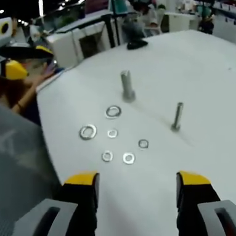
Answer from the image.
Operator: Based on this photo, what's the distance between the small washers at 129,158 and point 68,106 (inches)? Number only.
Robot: 8.4
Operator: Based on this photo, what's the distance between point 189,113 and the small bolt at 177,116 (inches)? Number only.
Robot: 2.7
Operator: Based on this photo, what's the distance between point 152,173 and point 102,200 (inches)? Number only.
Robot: 3.4
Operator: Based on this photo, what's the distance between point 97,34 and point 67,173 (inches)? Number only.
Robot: 88.3
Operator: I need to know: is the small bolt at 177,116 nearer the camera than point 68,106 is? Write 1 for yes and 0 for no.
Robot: 1
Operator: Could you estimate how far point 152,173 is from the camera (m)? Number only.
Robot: 0.176
